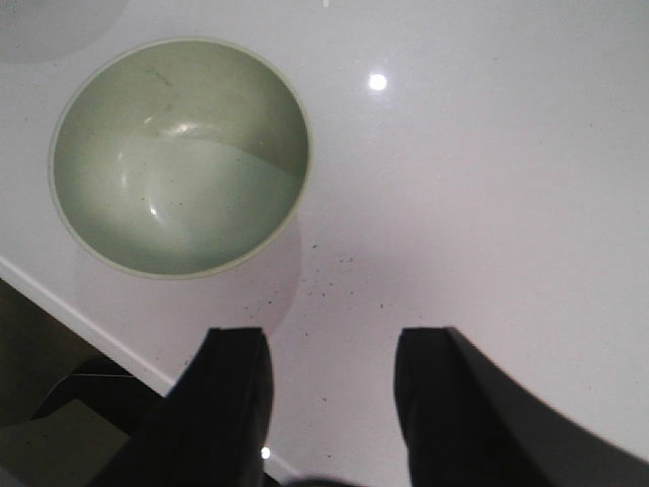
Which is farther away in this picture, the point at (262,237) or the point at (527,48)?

point at (527,48)

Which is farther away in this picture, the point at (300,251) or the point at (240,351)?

point at (300,251)

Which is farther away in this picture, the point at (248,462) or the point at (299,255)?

point at (299,255)

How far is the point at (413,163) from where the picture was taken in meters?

0.321

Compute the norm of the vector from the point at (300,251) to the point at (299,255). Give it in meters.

0.003

